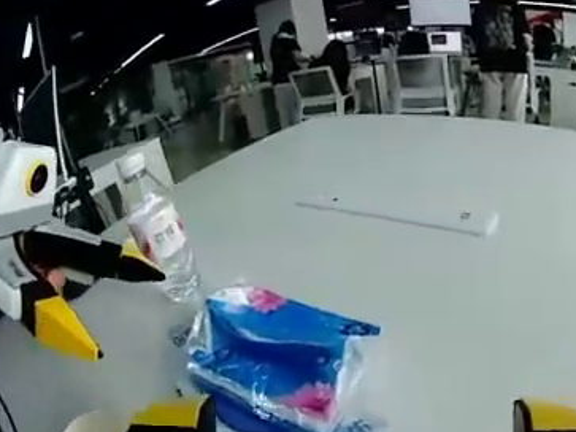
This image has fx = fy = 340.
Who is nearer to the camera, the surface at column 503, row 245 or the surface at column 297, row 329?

surface at column 297, row 329

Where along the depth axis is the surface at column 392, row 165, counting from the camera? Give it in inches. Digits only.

22.8

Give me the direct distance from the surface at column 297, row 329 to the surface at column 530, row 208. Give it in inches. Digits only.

13.5

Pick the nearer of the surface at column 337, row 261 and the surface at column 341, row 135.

surface at column 337, row 261

